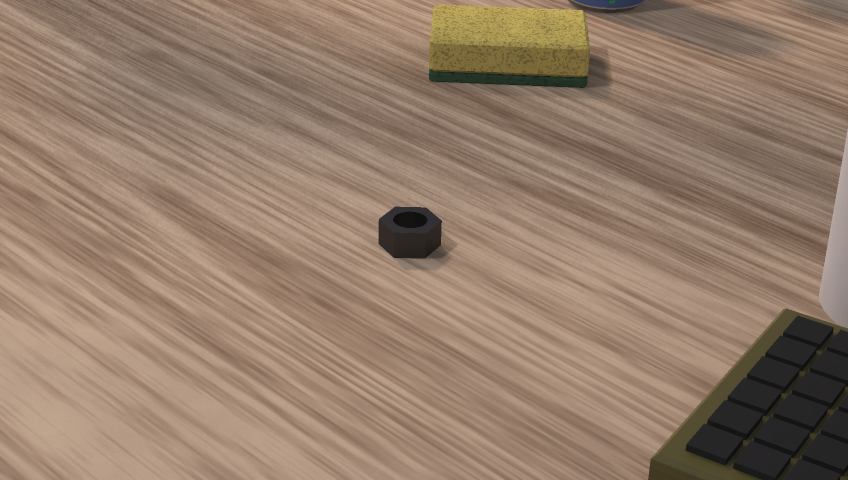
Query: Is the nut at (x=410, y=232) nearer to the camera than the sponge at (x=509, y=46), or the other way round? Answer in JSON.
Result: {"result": "nut"}
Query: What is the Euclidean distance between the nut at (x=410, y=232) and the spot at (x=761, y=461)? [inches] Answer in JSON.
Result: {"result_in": 8.5}
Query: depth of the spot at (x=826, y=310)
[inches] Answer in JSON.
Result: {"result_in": 27.6}
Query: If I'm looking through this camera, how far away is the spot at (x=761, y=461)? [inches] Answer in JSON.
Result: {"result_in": 22.7}
